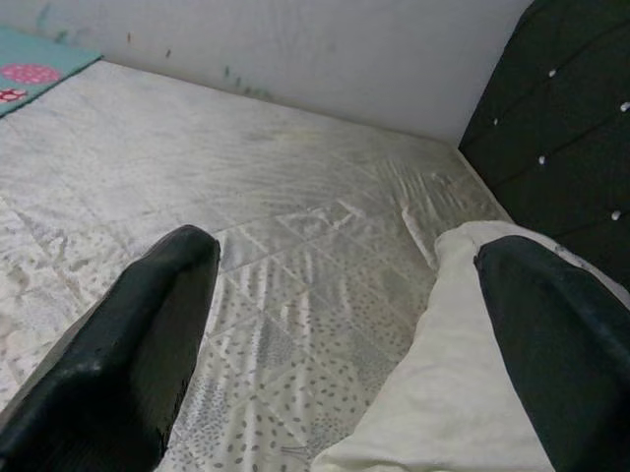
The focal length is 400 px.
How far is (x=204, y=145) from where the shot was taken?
38.89 inches

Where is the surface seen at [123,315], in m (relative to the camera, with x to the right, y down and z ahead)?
(-0.029, 0.013, 0.062)

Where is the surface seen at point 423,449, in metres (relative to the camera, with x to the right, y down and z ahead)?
(0.103, 0.209, 0.386)

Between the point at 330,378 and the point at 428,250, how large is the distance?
427mm

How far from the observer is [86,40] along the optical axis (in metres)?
1.24

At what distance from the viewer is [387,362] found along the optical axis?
0.60m

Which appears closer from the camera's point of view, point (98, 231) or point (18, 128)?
point (98, 231)

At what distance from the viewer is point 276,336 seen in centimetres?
58.1

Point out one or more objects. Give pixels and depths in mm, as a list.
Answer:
- pillow (464, 394): 425 mm

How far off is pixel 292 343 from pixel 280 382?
6.6 cm

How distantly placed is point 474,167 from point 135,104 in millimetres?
1030

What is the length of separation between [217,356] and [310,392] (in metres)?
0.13

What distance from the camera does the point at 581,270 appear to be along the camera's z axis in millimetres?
78

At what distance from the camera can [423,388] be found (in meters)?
0.44

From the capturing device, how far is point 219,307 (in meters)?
0.60

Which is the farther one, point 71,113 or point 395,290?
point 71,113

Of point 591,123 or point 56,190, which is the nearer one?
point 56,190

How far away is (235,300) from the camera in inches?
24.25
